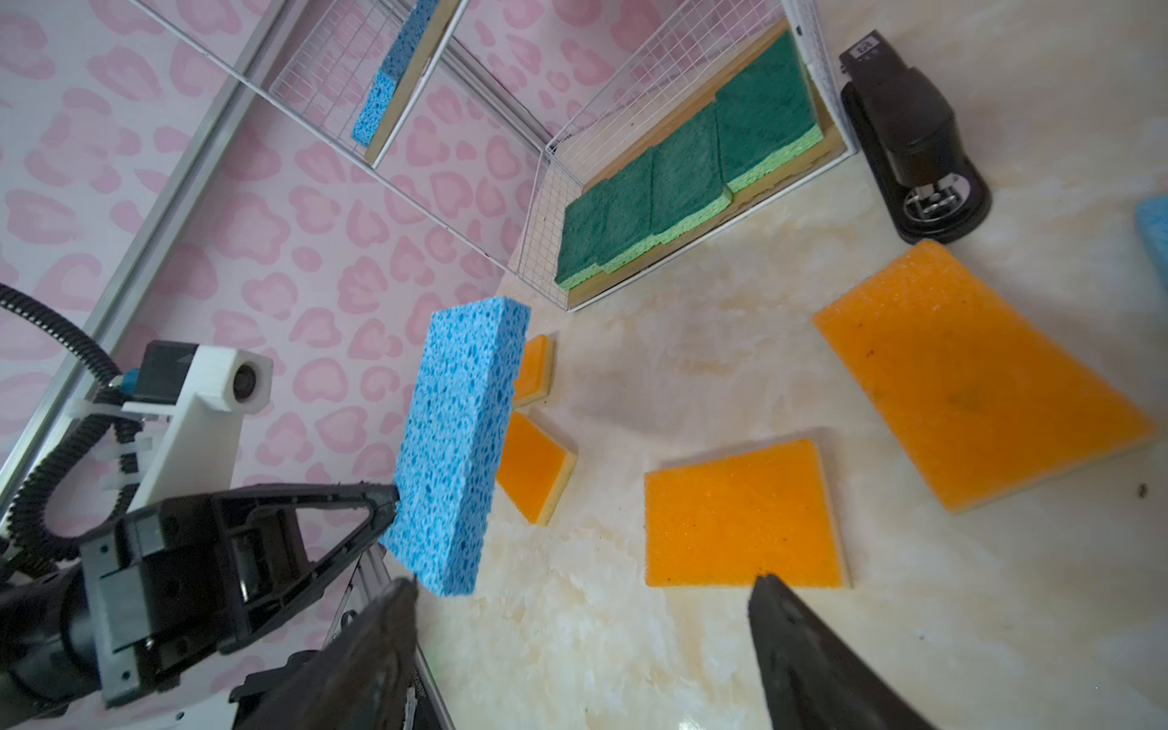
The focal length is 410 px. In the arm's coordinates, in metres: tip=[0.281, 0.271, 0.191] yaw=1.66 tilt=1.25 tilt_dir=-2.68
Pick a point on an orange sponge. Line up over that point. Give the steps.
Orange sponge: pixel (991, 406)
Going straight down, the gripper lands at: (851, 637)
Offset right in the picture: about 0.090 m
Offset up in the picture: about 0.075 m
Picture right, in the arm's axes = (cos(yaw), sin(yaw)) = (cos(1.66), sin(1.66)) = (-0.089, 0.996)
Picture up, in the arm's axes = (-sin(yaw), cos(yaw)) = (-0.996, -0.089)
Move = offset right * picture right + offset up * picture up = 0.090 * (-0.089, 0.996) + 0.075 * (-0.996, -0.089) = (-0.083, 0.083) m
Goal = tip + move = (0.281, 0.271) + (-0.083, 0.083) = (0.198, 0.354) m
Length of the move = sqrt((-0.083)^2 + 0.083^2) = 0.117 m
Lined up before the move (within 0.02 m)? 0.117 >= 0.02, so no
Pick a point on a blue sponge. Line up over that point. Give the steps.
Blue sponge: pixel (464, 391)
Going straight down, the gripper lands at: (851, 637)
Offset right in the picture: about -0.078 m
Offset up in the picture: about 0.090 m
Picture right, in the arm's axes = (cos(yaw), sin(yaw)) = (cos(1.66), sin(1.66)) = (-0.089, 0.996)
Picture up, in the arm's axes = (-sin(yaw), cos(yaw)) = (-0.996, -0.089)
Move = offset right * picture right + offset up * picture up = -0.078 * (-0.089, 0.996) + 0.090 * (-0.996, -0.089) = (-0.083, -0.086) m
Goal = tip + move = (0.281, 0.271) + (-0.083, -0.086) = (0.198, 0.185) m
Length of the move = sqrt((-0.083)^2 + (-0.086)^2) = 0.120 m
Lined up before the move (within 0.02 m)? 0.120 >= 0.02, so no
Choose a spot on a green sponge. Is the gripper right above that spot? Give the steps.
Green sponge: pixel (768, 125)
Going straight down, the gripper lands at: (851, 637)
Offset right in the picture: about 0.066 m, after correcting for the viewing angle (in raw pixels, the point is left of the landing spot)
Offset up in the picture: about 0.310 m
Picture right, in the arm's axes = (cos(yaw), sin(yaw)) = (cos(1.66), sin(1.66)) = (-0.089, 0.996)
Picture up, in the arm's axes = (-sin(yaw), cos(yaw)) = (-0.996, -0.089)
Move = offset right * picture right + offset up * picture up = 0.066 * (-0.089, 0.996) + 0.310 * (-0.996, -0.089) = (-0.315, 0.038) m
Goal = tip + move = (0.281, 0.271) + (-0.315, 0.038) = (-0.034, 0.309) m
Length of the move = sqrt((-0.315)^2 + 0.038^2) = 0.317 m
Lined up (within 0.02 m)? 0.317 >= 0.02, so no
